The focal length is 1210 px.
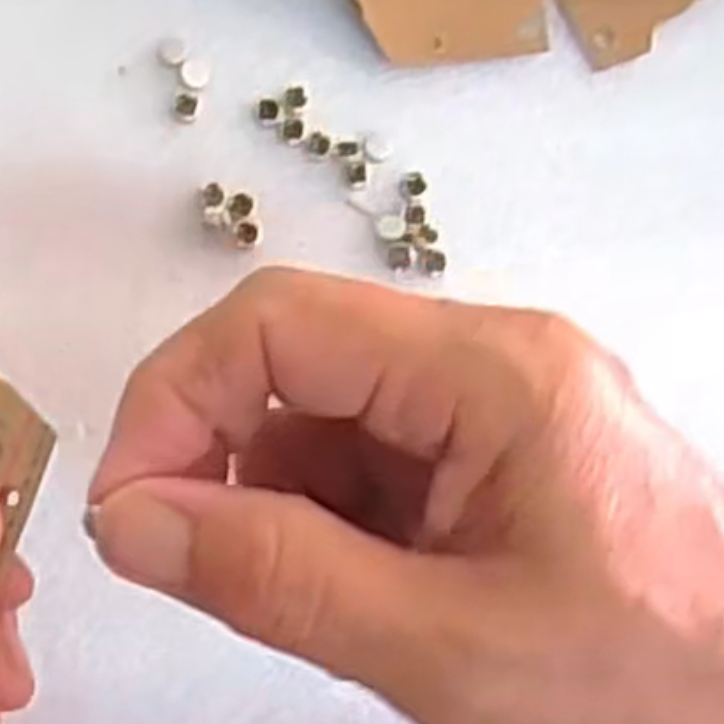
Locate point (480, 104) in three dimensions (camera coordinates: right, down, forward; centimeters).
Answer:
(2.7, -6.0, 31.1)

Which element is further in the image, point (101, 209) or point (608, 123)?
point (608, 123)

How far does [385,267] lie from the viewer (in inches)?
11.51

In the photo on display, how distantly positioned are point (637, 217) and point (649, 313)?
0.02 m

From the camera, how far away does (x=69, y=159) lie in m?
0.28

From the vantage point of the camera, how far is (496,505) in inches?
7.24

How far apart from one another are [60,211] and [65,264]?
1.3cm

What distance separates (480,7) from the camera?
12.45 inches

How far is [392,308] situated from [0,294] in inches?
4.64

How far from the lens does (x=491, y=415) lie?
183mm

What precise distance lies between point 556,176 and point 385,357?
14.2cm

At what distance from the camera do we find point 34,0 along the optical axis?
28.9cm

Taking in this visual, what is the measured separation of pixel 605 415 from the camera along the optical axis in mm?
186

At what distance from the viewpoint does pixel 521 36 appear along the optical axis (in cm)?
31.8

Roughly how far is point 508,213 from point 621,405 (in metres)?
0.13

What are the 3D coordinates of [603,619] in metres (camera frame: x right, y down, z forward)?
(0.034, 0.037, 0.178)

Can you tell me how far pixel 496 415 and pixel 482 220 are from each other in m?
0.13

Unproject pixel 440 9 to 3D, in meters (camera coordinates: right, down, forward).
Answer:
(0.017, -0.083, 0.312)

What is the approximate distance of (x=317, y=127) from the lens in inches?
11.68
